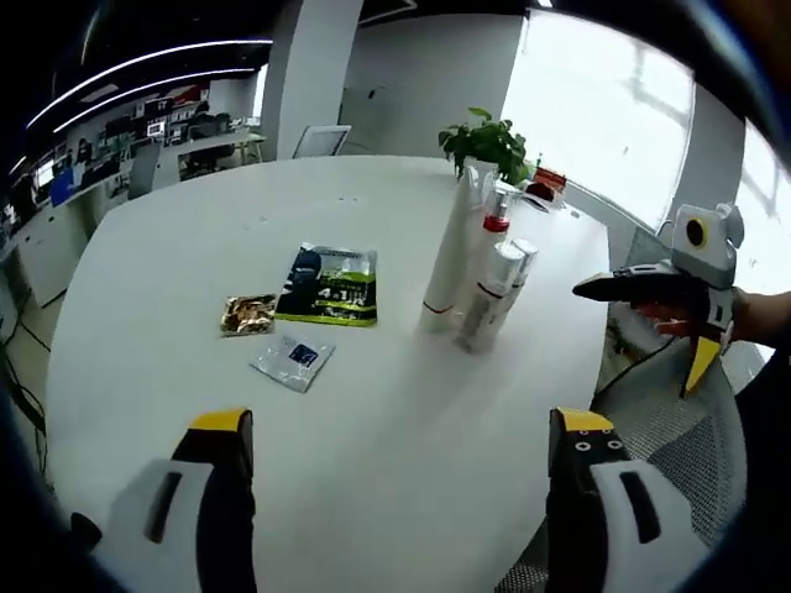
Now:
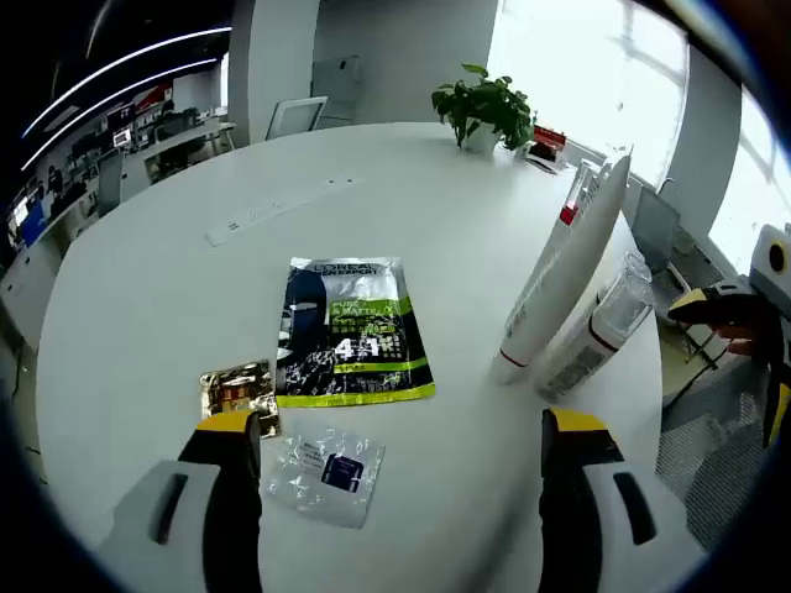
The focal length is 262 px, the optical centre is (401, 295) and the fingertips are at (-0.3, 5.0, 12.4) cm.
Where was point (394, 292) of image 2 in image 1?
[366, 269]
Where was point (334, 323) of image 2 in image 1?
[322, 279]
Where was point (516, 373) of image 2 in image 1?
[436, 322]
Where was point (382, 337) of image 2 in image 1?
[351, 291]
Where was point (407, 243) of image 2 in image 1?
[389, 246]
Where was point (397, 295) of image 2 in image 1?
[368, 272]
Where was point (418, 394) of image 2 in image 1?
[364, 323]
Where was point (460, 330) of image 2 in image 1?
[406, 296]
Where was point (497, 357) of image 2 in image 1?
[423, 309]
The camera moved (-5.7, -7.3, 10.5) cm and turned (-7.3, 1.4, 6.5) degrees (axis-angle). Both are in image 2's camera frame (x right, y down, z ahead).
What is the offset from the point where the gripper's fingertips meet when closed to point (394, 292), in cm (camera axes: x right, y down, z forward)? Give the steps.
Match in image 1: (366, 269)
Lens distortion: small
With the camera's turn undone = (366, 269) rotated by (7.3, -1.4, -6.5) degrees = (354, 239)
Disparity in y = 239 - 292 = -53 px
Pixels from centre = 239 - 295 = -56 px
Depth = (focal length * move down - pixels from centre * move ahead) / disparity = (262 * (-7.3) - (-56) * 10.5) / (-53) = (-1912.6 - (-588)) / (-53) = -1324.6 / (-53) = 25.0 cm
Right of the camera = (x - centre x) * depth / focal length = (394 - 401) * 25.0 / 262 = -0.7 cm
Down from the camera = (y - centre y) * depth / focal length = (292 - 295) * 25.0 / 262 = -0.3 cm
Offset = (right, down, depth) - fingertips = (-0.7, -0.3, 25.0) - (-0.3, 5.0, 12.4) = (-0.4, -5.3, 12.6) cm
Would the fingertips close on that exact spot? no
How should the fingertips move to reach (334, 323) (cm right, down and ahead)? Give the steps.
Match in image 1: (322, 279)
Lens distortion: small
With the camera's turn undone = (322, 279) rotated by (7.3, -1.4, -6.5) degrees = (311, 255)
Disparity in y = 255 - 323 = -68 px
Pixels from centre = 255 - 295 = -40 px
Depth = (focal length * move down - pixels from centre * move ahead) / disparity = (262 * (-7.3) - (-40) * 10.5) / (-68) = (-1912.6 - (-420)) / (-68) = -1492.6 / (-68) = 21.9 cm
Right of the camera = (x - centre x) * depth / focal length = (334 - 401) * 21.9 / 262 = -5.6 cm
Down from the camera = (y - centre y) * depth / focal length = (323 - 295) * 21.9 / 262 = 2.3 cm
Offset = (right, down, depth) - fingertips = (-5.6, 2.3, 21.9) - (-0.3, 5.0, 12.4) = (-5.3, -2.7, 9.5) cm
Would the fingertips close on that exact spot? no
